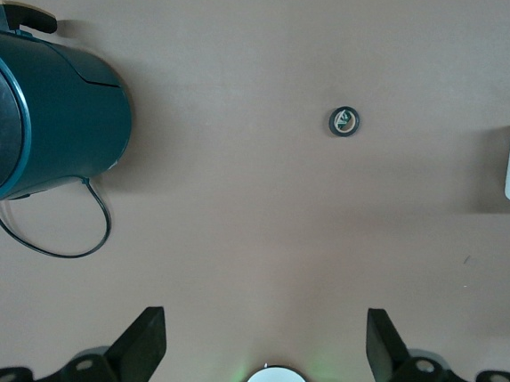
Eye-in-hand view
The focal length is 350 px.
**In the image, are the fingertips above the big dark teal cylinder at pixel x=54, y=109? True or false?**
False.

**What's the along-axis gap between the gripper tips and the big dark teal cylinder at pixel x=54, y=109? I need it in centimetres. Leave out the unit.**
28.2

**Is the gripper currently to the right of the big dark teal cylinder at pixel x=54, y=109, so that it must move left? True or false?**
True.

